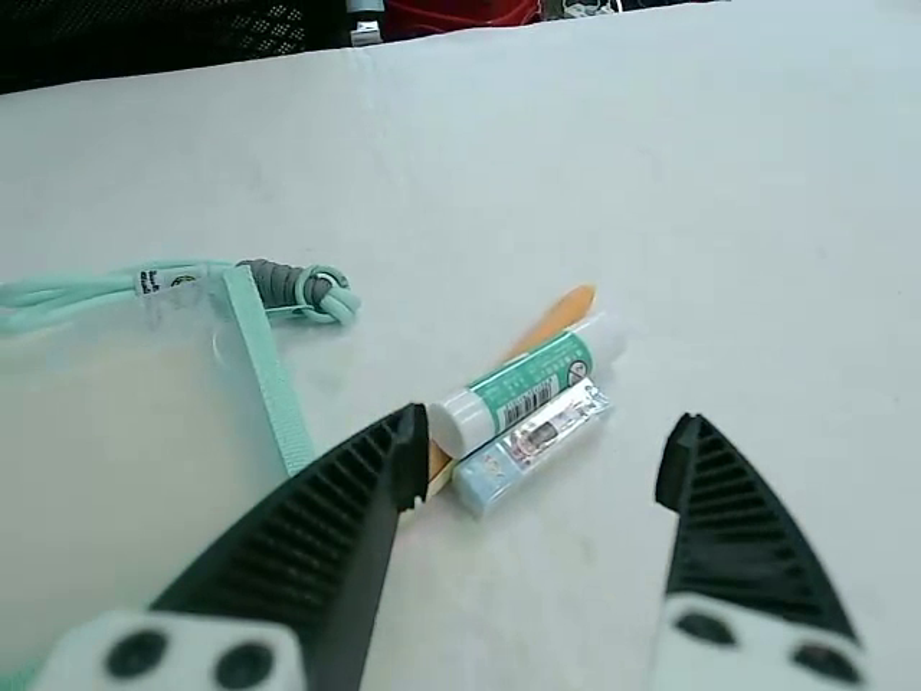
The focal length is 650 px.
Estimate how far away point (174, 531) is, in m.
0.204
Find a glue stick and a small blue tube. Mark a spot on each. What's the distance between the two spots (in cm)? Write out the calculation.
Glue stick: pixel (525, 380), depth: about 21.6 cm
Small blue tube: pixel (525, 439), depth: about 20.8 cm
Difference in the image plane: about 1.9 cm
Depth difference = 21.6 - 20.8 = 0.8 cm
Total distance = sqrt(difference in the image plane^2 + depth difference^2) = sqrt(1.9^2 + 0.8^2) = 2.1 cm
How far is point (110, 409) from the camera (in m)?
0.231
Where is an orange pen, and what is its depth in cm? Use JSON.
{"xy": [554, 318], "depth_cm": 26.2}
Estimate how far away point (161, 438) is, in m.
0.225
